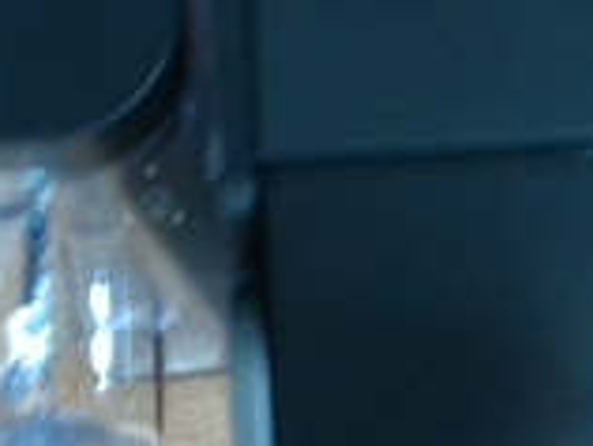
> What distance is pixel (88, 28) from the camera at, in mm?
approx. 168 millimeters
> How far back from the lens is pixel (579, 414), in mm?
approx. 153 millimeters
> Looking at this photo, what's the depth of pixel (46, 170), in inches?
approx. 6.7 inches
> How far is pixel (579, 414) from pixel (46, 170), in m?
approx. 0.083 meters
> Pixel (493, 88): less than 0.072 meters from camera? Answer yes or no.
no
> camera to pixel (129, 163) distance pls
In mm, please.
approx. 182 millimeters
